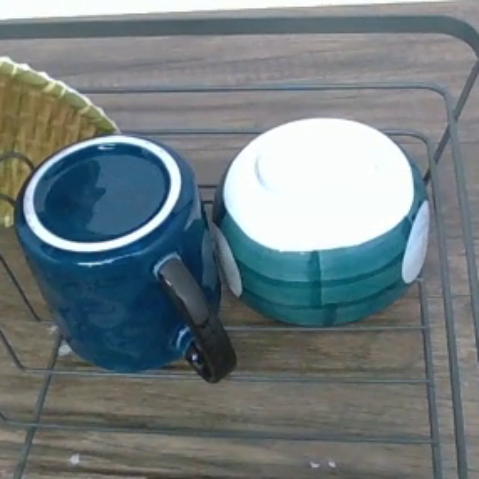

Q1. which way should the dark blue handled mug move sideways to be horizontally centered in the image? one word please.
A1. Right.

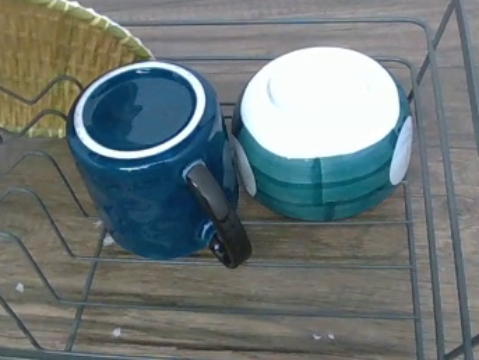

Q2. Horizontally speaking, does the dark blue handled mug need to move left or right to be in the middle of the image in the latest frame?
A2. Right.

